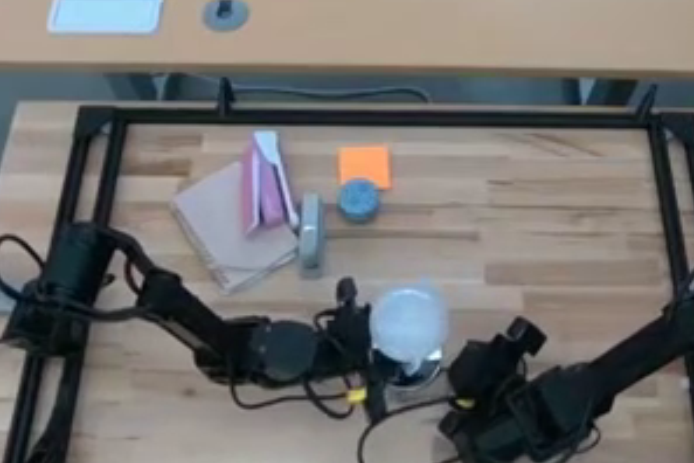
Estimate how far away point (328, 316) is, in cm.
90.1
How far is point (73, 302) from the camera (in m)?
0.706
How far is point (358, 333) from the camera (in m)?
0.875
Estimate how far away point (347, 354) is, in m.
0.870
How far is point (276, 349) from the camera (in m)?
0.834
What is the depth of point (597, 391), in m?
0.773
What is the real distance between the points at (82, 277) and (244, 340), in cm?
24.5
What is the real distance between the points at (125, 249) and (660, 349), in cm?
53.8
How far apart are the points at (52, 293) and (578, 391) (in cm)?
53.7
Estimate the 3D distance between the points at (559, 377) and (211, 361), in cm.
39.9
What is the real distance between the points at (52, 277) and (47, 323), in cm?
22.8
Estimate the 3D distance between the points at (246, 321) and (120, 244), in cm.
21.3
